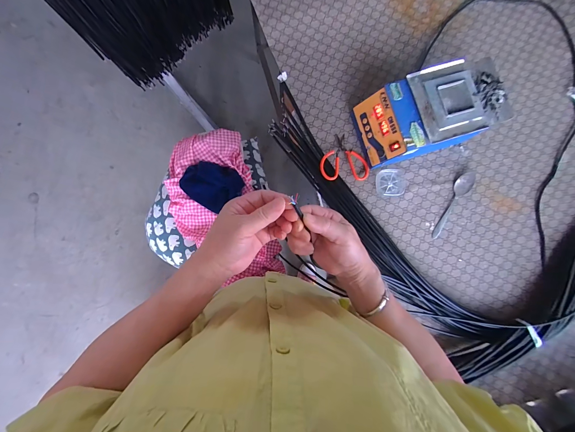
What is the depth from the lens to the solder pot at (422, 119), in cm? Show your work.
Edge pixels: (357, 135), (503, 85)
Actual span across the view ≈ 30.5 cm
Span in the image = √((503 - 357)² + (135 - 85)²) = 154 px
Focal length ≈ 260 px
Distance from the camera = focal length · actual span / span in the image = 260 · 30.5 / 154 = 51.5 cm
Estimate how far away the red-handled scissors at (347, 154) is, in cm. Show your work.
Edge pixels: (319, 167), (369, 167)
Actual span across the view ≈ 11.1 cm
Span in the image = 369 - 319 = 50 px
Distance from the camera = focal length · actual span / span in the image = 260 · 11.1 / 50 = 57.7 cm
